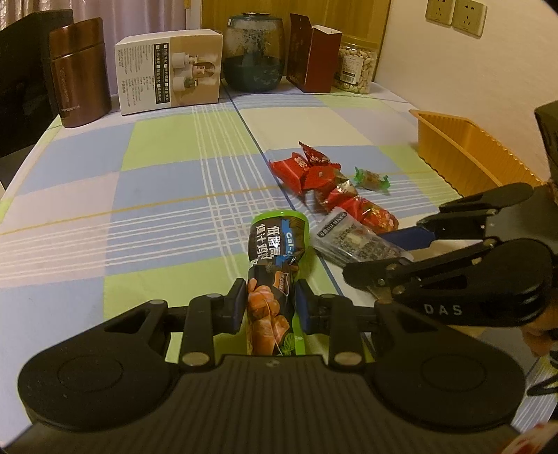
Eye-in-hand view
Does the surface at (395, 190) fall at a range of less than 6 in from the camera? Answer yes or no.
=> No.
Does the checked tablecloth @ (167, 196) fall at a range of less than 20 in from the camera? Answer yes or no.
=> Yes.
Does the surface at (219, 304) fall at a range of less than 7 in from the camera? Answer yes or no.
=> Yes.
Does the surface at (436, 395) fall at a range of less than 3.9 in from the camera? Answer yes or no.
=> Yes.
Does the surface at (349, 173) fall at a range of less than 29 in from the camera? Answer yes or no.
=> Yes.
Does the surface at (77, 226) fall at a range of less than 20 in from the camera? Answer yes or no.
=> Yes.
